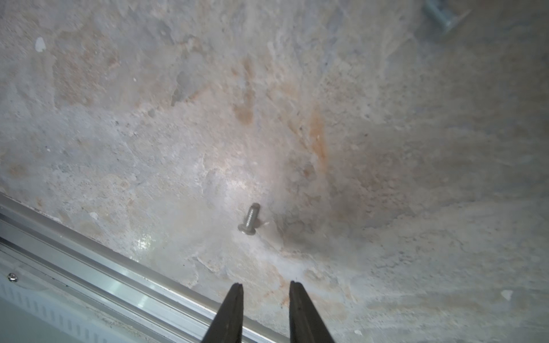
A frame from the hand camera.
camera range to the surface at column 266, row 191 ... 4.6 inches
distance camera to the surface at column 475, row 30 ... 3.0 inches
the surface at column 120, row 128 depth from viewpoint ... 5.1 inches
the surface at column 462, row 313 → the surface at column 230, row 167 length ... 6.2 inches
